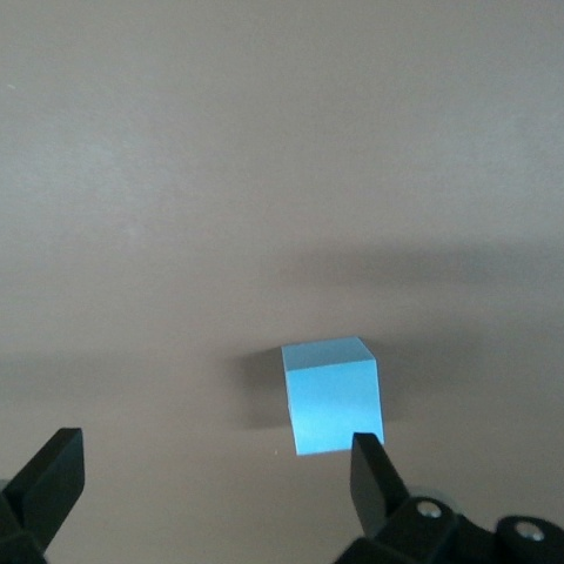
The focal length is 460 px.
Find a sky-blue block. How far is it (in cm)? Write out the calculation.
Pixel: (330, 375)
Edge pixels: (327, 340), (340, 449)
Size in pixels = √((340 − 327)² + (449 − 340)²) = 110 px
Actual size ≈ 8.0 cm
Depth = focal length × actual size / size in pixels = 460 × 8.0 / 110 = 33.5 cm
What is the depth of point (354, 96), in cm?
33.6
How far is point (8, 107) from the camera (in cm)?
34.2
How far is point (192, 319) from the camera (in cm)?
36.2
